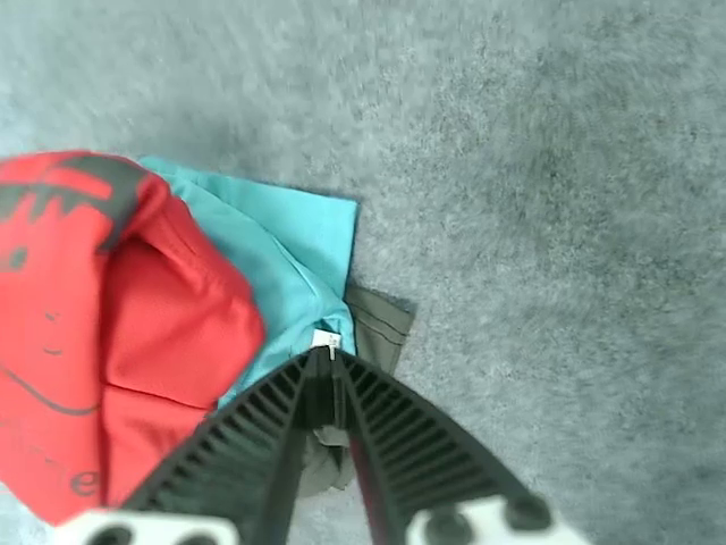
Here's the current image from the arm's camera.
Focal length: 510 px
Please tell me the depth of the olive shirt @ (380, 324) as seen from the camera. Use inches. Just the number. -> 11
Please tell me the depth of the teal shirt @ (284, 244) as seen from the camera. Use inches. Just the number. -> 11
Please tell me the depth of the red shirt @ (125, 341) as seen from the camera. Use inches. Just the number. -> 8
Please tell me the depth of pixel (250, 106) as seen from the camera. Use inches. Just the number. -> 11
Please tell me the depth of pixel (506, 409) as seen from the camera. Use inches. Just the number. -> 10
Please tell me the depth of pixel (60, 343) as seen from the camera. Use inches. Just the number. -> 7
